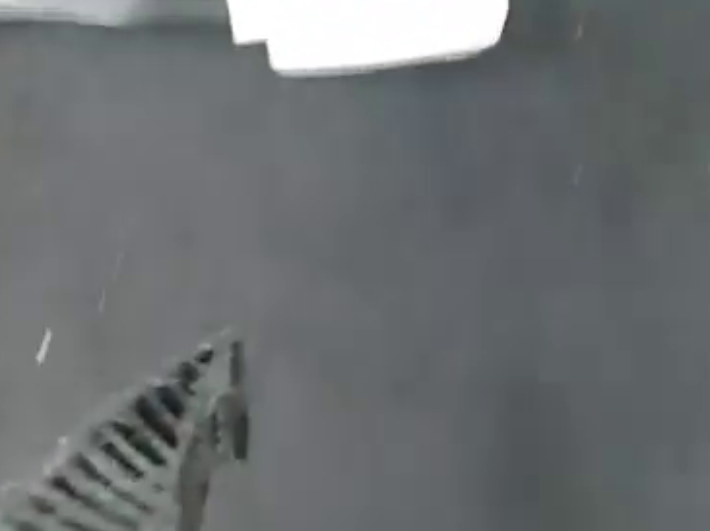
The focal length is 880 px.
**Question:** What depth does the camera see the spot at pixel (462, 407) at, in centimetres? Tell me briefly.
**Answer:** 21.0 cm or so.

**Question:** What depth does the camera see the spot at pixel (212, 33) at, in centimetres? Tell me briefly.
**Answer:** 19.4 cm or so.

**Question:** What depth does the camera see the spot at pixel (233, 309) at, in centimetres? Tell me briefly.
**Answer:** 20.0 cm or so.

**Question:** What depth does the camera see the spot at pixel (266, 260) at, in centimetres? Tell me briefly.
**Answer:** 20.0 cm or so.

